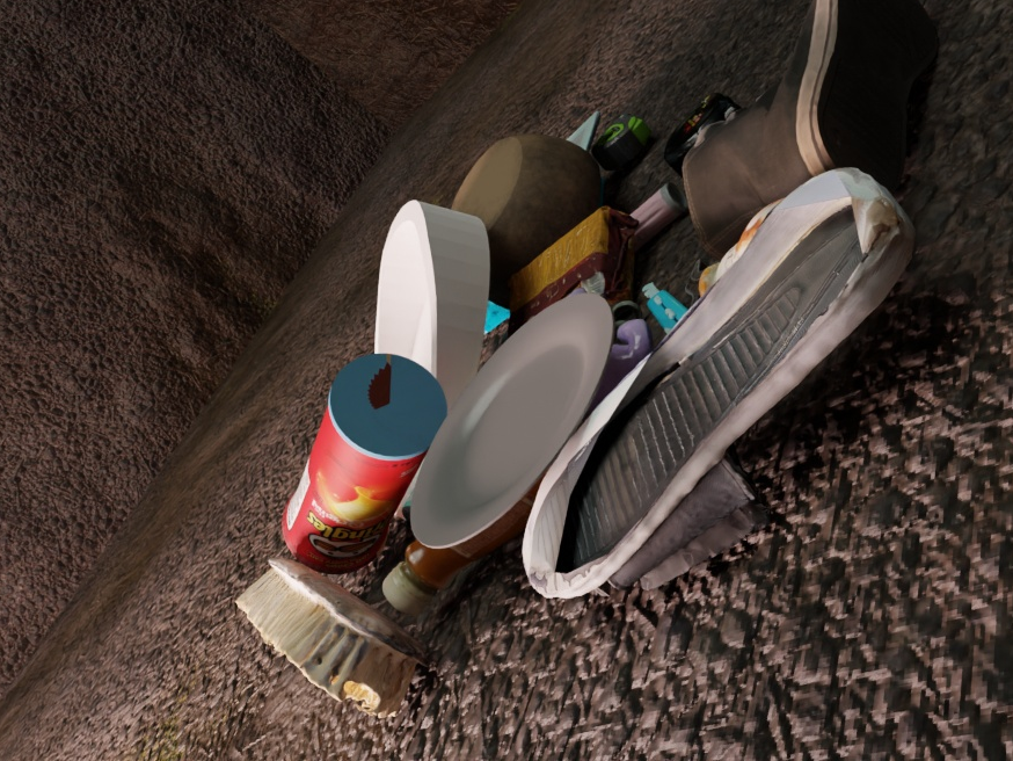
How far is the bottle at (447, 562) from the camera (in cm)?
68.3
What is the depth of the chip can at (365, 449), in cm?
80.5
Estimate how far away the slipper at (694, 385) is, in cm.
50.8
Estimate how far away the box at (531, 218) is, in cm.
105.3
